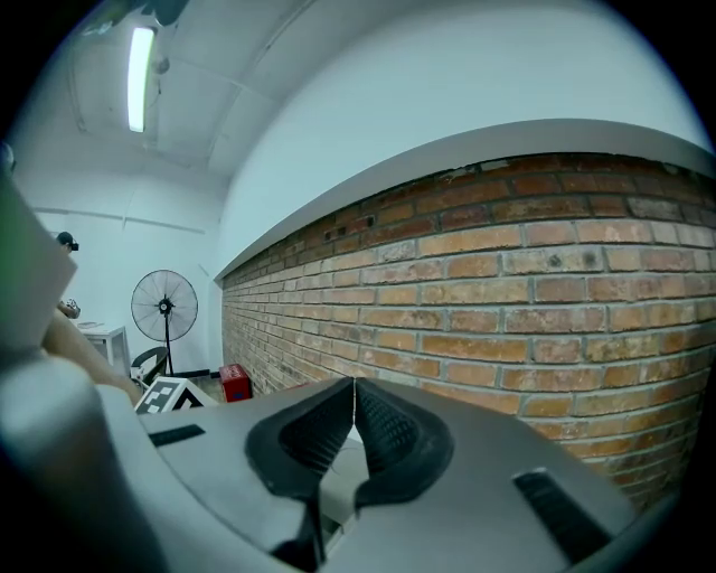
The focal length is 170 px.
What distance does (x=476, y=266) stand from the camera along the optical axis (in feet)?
1.029

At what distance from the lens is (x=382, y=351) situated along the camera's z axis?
437mm

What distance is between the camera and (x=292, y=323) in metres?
0.714

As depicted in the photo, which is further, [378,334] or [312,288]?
[312,288]

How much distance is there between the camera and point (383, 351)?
43.4 cm

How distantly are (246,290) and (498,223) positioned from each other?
1488mm

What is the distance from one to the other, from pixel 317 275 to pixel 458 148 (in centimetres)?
57.1

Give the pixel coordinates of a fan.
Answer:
(163, 308)

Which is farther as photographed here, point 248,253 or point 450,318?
point 248,253

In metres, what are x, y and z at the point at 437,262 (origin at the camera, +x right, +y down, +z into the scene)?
(0.183, -0.060, 0.367)

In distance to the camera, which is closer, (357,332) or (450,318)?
(450,318)

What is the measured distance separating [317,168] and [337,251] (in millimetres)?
281

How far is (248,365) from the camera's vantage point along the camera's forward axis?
1091mm

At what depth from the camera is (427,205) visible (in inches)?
15.27

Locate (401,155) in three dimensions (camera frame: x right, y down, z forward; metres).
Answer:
(0.087, -0.273, 0.289)

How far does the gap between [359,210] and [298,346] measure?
0.585m

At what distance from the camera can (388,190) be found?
1.519 ft

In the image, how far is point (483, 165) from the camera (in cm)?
29.5
